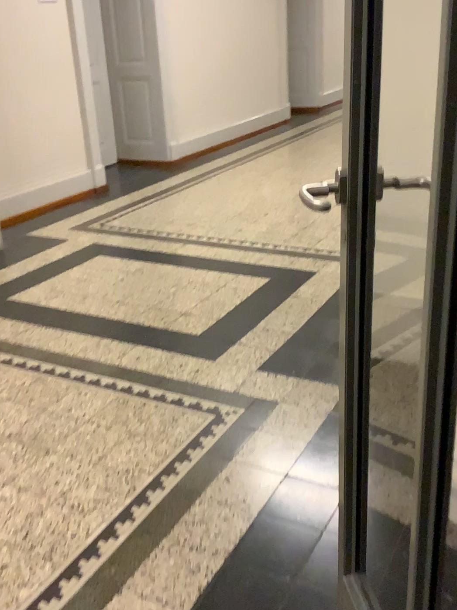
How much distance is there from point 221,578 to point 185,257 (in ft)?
8.77

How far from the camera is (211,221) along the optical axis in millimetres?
4982

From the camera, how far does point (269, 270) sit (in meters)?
4.00

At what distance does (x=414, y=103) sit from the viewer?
8.50 feet

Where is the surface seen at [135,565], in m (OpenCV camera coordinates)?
(-0.25, 0.70, 1.89)

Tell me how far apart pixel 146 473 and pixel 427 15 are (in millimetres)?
1854

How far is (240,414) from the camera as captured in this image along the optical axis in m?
2.58

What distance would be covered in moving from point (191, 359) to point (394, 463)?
1012 millimetres

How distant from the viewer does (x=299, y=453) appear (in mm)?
2320

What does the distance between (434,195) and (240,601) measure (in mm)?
1226

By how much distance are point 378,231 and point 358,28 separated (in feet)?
5.94

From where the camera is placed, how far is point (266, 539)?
1.95 meters

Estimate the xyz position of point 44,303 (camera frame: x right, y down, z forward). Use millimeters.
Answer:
(-976, -8, 3696)

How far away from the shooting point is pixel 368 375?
220 cm

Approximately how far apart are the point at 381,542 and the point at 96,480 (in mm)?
921

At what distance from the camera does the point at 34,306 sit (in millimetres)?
3659

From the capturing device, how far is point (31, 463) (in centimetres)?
235

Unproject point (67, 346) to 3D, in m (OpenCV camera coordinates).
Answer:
(-0.74, 0.19, 3.20)
